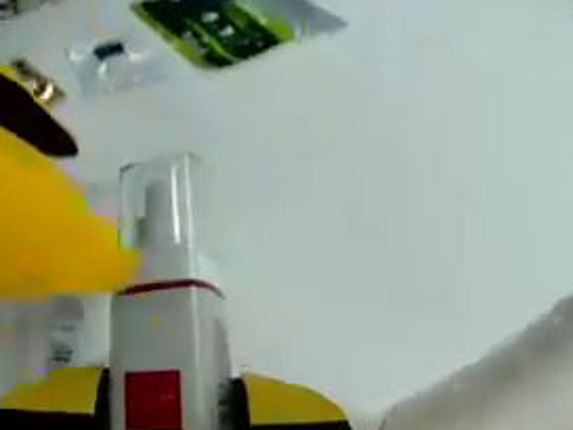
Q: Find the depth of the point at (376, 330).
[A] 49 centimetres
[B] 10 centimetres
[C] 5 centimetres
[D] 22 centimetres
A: D
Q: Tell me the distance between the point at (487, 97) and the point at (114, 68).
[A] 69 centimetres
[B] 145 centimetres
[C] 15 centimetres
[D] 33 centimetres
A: D
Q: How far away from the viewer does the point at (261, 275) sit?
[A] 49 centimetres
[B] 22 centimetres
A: B
